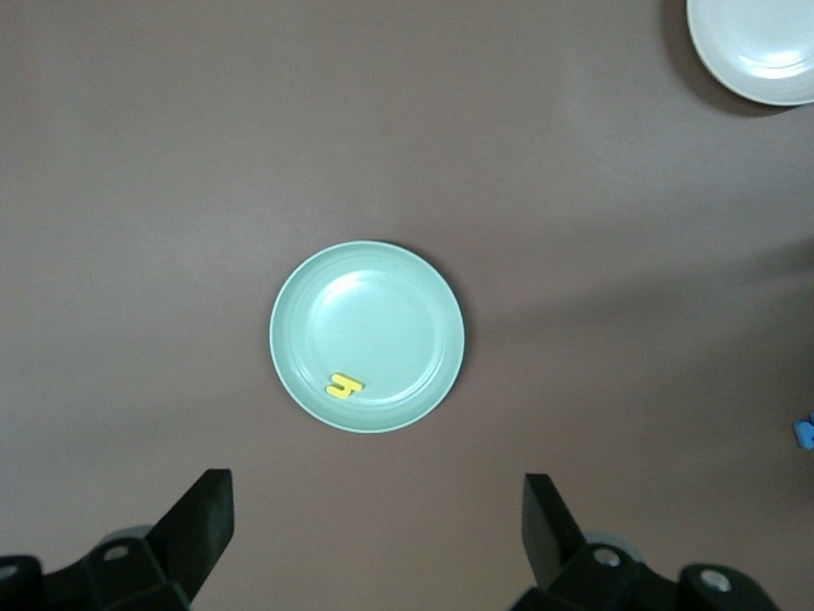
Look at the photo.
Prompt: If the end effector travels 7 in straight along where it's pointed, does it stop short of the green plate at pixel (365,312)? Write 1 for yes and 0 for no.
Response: 1

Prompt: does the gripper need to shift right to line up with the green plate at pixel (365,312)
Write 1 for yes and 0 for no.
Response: 0

